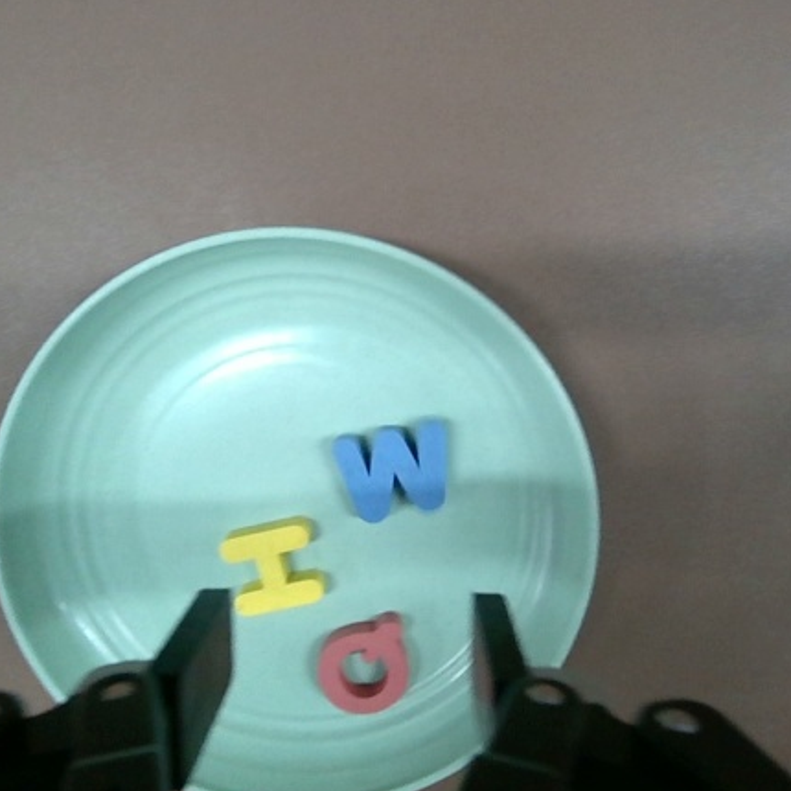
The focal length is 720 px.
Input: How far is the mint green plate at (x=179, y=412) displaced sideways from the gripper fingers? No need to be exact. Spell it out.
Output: sixty-five millimetres left
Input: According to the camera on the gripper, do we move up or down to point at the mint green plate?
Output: up
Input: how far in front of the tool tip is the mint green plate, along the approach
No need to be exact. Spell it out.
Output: eighty-seven millimetres
